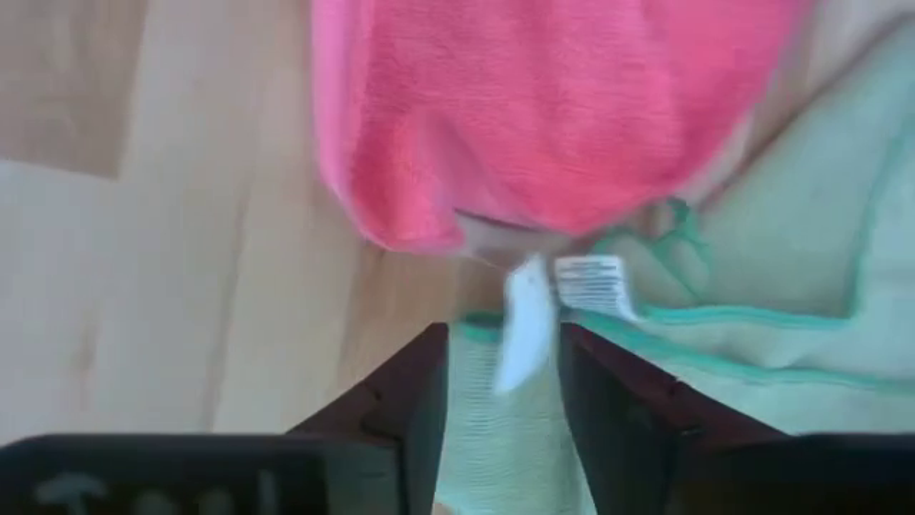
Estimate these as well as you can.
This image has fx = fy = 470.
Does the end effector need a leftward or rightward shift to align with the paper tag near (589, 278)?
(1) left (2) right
(2) right
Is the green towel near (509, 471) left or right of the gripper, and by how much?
Right 1.0 centimetres
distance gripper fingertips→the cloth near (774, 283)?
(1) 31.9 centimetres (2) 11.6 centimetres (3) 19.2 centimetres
(3) 19.2 centimetres
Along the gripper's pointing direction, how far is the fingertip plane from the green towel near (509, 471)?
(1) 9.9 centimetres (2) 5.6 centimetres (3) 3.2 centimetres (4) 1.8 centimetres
(2) 5.6 centimetres
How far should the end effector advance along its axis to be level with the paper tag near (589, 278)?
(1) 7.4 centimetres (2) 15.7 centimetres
(1) 7.4 centimetres
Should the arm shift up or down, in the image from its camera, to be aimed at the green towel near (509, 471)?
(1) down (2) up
(1) down
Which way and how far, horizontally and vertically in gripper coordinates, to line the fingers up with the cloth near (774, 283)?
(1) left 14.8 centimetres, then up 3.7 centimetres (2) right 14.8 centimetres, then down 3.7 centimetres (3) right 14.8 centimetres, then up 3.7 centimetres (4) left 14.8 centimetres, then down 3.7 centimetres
(2) right 14.8 centimetres, then down 3.7 centimetres
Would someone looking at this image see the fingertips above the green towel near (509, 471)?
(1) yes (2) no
(1) yes
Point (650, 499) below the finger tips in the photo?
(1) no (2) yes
(2) yes
